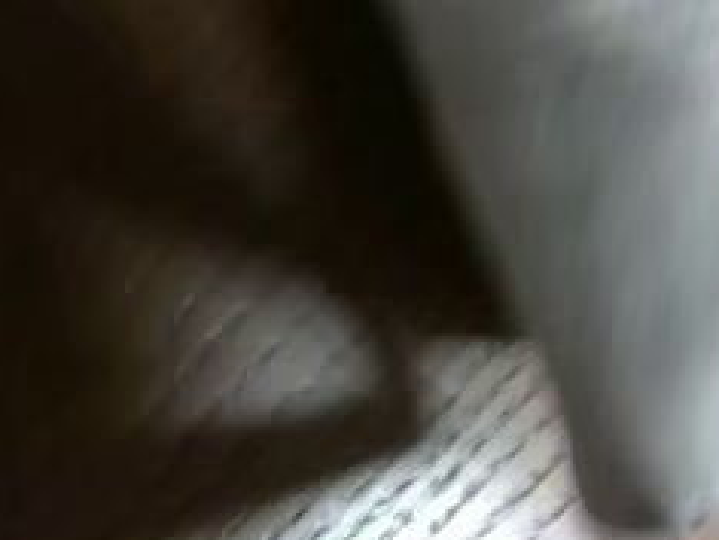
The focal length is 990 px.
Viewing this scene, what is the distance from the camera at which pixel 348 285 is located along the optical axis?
4.16 inches

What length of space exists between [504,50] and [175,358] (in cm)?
4.4

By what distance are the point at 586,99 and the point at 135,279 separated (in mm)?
46

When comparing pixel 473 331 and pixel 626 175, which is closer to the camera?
pixel 626 175

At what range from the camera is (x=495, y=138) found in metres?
0.091

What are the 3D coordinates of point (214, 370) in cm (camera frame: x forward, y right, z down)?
(10.2, -1.5, 1.0)

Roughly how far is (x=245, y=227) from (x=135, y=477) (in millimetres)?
28

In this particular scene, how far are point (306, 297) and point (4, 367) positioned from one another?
31 mm

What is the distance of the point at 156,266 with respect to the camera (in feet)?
0.320

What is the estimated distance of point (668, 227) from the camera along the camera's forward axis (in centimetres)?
9.1

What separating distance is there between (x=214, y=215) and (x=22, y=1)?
27mm

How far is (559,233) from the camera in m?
0.092

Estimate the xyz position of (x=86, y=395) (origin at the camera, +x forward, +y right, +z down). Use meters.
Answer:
(0.097, -0.027, 0.012)

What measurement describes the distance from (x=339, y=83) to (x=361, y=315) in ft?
0.081

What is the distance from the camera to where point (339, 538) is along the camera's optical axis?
0.111 metres

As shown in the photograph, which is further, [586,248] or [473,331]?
[473,331]

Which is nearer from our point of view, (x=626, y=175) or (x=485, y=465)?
(x=626, y=175)

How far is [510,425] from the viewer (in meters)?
0.117

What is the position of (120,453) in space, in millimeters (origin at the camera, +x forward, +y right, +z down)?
(99, -24, 18)

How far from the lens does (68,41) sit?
0.296 ft

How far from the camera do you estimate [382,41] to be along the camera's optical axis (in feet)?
0.335
